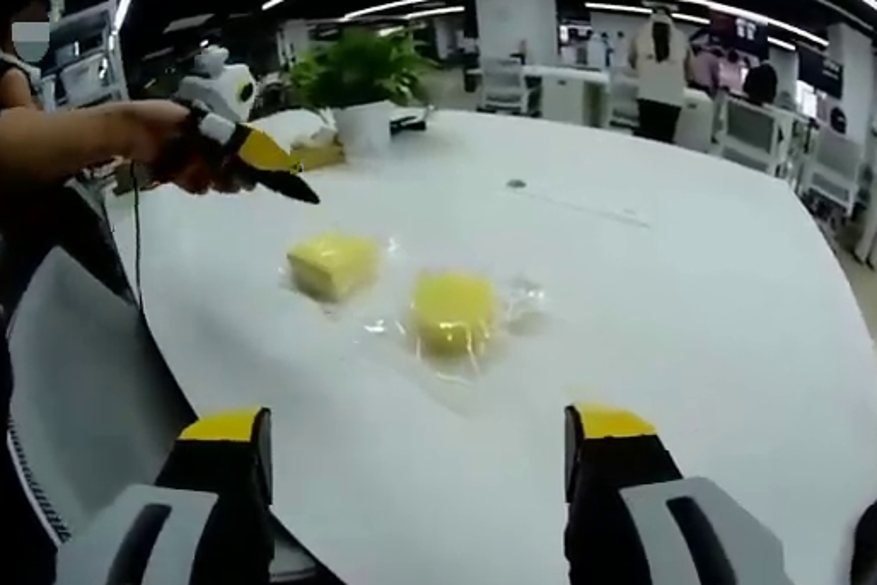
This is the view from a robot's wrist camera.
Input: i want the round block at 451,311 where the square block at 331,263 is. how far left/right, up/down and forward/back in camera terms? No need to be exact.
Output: 123 mm to the left, then 39 mm up, then 78 mm forward
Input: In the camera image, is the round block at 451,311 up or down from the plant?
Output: down
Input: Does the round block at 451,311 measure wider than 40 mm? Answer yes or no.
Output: yes
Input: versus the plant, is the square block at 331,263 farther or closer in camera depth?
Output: closer
